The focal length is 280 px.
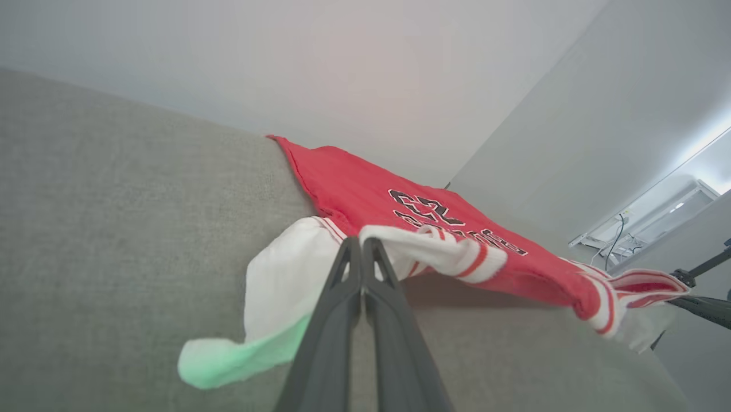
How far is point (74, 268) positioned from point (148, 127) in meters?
0.174

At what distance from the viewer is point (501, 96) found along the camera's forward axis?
0.539m

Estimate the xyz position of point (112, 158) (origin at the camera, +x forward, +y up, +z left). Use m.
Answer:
(0.233, 0.041, 0.217)

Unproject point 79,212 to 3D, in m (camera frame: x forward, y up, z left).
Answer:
(0.188, -0.005, 0.199)

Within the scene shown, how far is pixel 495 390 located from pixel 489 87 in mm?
487

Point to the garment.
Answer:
[366,193]

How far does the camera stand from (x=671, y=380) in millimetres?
422

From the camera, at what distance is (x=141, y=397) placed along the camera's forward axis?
0.453 feet

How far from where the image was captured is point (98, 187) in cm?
20.8

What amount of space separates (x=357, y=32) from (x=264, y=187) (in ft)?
0.951

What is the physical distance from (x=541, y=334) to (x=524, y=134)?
0.452 meters

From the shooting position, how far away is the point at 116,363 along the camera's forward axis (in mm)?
143

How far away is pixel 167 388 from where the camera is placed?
145mm

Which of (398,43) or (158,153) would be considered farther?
(398,43)

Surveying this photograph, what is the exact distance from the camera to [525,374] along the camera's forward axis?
268 mm

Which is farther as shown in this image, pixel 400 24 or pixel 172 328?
pixel 400 24

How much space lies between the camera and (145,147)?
0.852 feet

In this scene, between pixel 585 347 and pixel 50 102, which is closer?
pixel 50 102
